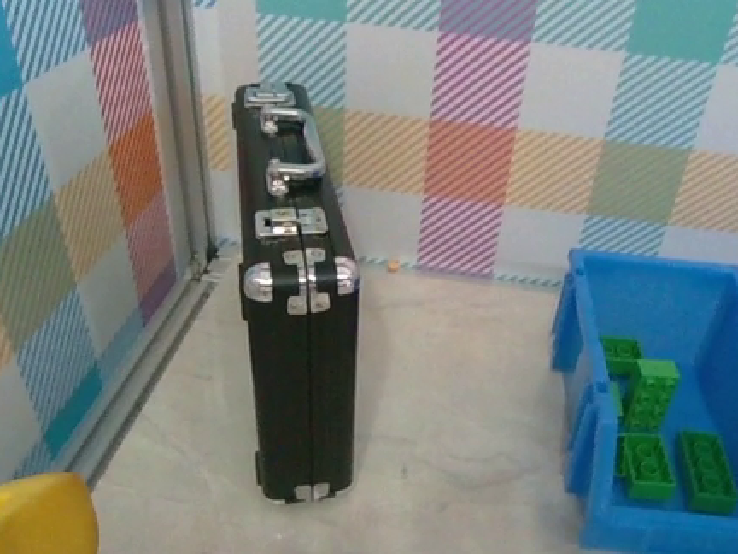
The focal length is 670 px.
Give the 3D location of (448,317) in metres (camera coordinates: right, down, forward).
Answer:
(0.081, 0.040, 0.679)

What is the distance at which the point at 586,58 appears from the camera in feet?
1.997

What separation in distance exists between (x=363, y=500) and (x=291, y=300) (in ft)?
0.673

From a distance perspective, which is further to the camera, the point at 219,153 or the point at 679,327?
the point at 219,153

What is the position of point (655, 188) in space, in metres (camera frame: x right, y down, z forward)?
(0.296, -0.091, 0.670)

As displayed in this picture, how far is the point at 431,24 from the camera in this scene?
61.8 cm

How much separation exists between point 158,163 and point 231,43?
143 mm

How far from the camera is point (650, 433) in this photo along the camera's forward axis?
55.4 centimetres

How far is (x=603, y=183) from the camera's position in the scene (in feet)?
2.222

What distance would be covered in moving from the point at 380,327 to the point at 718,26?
41.9 centimetres

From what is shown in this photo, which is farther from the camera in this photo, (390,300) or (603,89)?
(390,300)

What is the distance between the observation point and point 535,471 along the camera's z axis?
0.528 m

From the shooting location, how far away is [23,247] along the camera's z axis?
0.503 meters

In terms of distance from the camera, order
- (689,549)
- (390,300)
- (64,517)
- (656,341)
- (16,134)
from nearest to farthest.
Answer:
(64,517)
(689,549)
(16,134)
(656,341)
(390,300)

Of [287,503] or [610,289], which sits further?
[610,289]

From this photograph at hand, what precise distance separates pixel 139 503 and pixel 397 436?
19.9 cm

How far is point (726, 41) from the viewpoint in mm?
577

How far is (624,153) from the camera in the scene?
0.654 m

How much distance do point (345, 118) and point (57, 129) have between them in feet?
0.899

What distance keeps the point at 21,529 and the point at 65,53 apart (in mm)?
516

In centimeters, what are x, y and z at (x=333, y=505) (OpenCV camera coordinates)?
(-2.5, 16.8, 50.1)

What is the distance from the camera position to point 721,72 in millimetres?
593

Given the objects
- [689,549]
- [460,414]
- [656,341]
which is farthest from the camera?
[656,341]
